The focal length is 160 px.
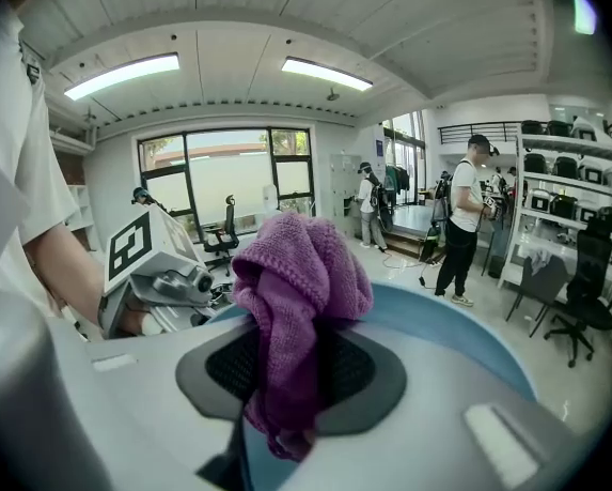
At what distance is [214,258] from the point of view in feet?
9.070

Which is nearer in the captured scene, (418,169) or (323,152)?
(323,152)

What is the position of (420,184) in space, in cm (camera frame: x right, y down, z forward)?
(491.4, -250.7, 588.5)

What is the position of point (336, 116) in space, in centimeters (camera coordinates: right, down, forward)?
(83.1, -321.2, 333.1)

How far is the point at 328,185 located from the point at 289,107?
6.405 feet

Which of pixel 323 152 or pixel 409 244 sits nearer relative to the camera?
pixel 409 244

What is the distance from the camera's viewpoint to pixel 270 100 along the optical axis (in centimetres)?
245.9

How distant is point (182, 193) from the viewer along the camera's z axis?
2618 mm

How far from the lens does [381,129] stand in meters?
4.073

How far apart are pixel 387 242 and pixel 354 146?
271.1 centimetres

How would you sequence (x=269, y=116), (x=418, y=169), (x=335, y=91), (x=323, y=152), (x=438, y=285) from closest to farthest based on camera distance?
(x=438, y=285)
(x=335, y=91)
(x=269, y=116)
(x=323, y=152)
(x=418, y=169)

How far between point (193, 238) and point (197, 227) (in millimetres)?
237

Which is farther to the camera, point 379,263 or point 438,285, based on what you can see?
point 379,263

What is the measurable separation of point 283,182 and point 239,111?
180.1 cm

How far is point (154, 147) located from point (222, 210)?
6.648 feet

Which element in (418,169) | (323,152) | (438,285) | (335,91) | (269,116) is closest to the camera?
(438,285)

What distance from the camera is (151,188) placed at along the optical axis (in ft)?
7.499

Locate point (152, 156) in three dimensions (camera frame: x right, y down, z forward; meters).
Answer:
(-3.070, -1.749, 2.146)

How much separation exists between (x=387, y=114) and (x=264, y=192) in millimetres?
3264

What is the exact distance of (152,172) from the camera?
2.214 m

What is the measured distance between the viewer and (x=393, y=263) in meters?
2.489

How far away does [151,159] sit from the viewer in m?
2.149

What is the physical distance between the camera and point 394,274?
7.244ft
